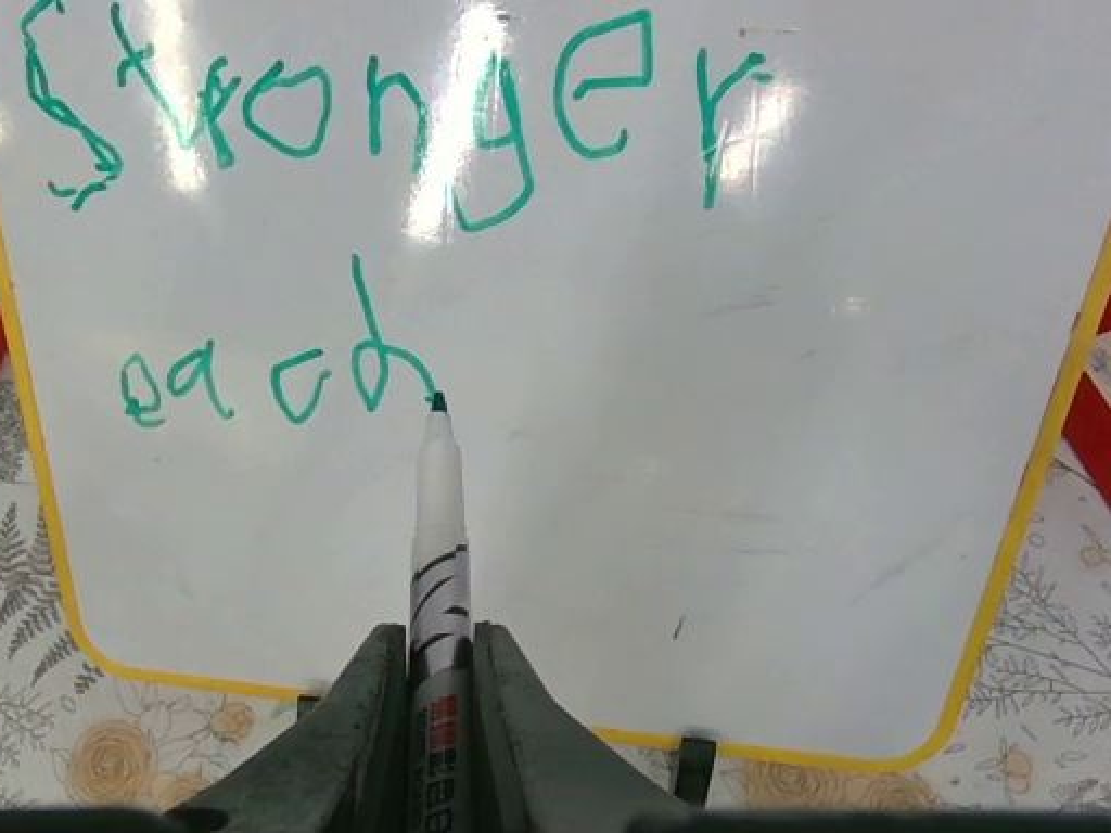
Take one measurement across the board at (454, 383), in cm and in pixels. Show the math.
True size ≈ 34.6 cm
Endpoints: (20, 383), (1073, 383)
Apparent size = 1073 - 20 = 1053 px
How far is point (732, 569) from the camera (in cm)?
31.9
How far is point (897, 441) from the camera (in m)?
0.285
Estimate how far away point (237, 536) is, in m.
0.358
